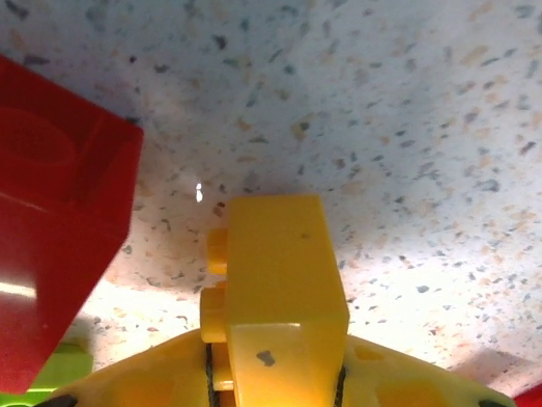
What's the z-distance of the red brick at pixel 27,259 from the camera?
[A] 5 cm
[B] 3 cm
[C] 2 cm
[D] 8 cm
A

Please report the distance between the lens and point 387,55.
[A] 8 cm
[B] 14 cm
A

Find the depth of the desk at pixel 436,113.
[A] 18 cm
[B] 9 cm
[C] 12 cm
B

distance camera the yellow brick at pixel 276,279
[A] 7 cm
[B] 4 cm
A

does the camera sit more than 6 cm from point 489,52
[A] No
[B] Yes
B

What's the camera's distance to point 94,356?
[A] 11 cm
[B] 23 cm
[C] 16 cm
A

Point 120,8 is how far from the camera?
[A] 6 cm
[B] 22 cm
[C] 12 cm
A

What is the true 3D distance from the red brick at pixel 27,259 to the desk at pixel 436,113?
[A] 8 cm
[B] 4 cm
A

